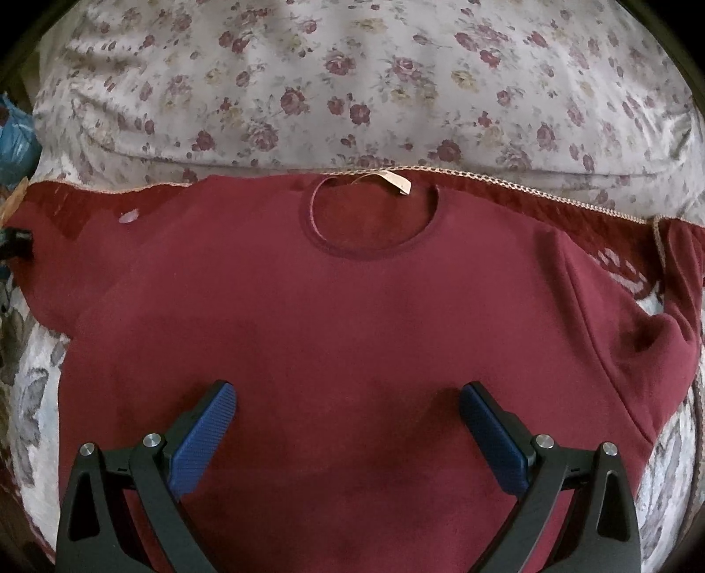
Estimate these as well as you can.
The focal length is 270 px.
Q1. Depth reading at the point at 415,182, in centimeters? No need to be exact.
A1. Looking through the camera, the point at 415,182 is about 22 cm away.

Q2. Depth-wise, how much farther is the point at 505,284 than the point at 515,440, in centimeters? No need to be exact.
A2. Depth-wise, the point at 505,284 exceeds the point at 515,440 by 8 cm.

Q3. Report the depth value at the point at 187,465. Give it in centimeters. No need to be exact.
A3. The point at 187,465 appears at a camera distance of 6 cm.

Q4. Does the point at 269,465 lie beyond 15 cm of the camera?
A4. no

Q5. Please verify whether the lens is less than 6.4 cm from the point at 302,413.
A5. no

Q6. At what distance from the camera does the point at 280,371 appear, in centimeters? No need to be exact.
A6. The range from the camera to the point at 280,371 is 12 cm.

